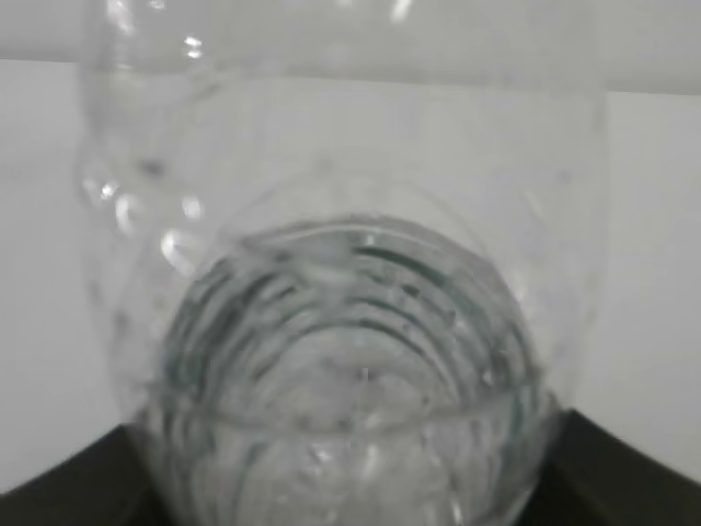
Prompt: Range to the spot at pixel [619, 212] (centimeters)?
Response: Around 23.6 cm.

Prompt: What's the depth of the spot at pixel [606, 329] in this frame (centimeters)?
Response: 18.5 cm.

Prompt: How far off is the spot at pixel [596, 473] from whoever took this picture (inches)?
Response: Around 2.7 in.

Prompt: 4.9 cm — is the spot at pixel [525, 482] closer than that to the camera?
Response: no

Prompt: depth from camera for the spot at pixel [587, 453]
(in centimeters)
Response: It's about 7.4 cm away.

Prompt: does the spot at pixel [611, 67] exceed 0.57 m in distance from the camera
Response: no

